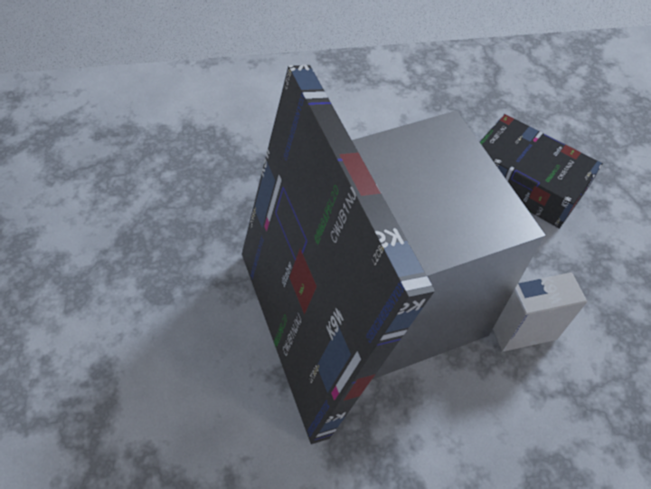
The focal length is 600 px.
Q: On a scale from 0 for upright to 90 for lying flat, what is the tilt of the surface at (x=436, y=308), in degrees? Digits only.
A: 0
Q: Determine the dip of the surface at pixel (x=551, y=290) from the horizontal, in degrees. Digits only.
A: 0
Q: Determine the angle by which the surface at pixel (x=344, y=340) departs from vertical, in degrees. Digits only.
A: 15
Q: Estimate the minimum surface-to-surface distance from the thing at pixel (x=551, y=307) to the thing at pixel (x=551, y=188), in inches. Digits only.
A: 3
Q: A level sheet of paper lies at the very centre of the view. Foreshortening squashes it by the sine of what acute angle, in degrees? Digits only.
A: 57
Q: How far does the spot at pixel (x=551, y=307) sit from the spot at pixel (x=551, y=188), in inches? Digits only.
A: 5
